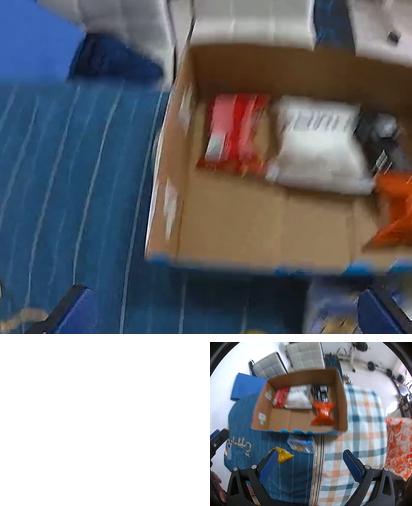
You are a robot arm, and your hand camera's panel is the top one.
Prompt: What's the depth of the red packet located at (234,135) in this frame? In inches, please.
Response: approx. 14.1 in

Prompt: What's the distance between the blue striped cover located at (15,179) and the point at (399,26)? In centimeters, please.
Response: approx. 206.4 cm

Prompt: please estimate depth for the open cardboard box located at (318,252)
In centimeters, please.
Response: approx. 32.1 cm

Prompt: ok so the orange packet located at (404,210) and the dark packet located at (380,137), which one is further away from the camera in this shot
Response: the dark packet

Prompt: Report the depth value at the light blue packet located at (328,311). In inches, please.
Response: approx. 10.2 in

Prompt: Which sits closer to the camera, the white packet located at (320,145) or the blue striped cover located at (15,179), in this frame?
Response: the white packet

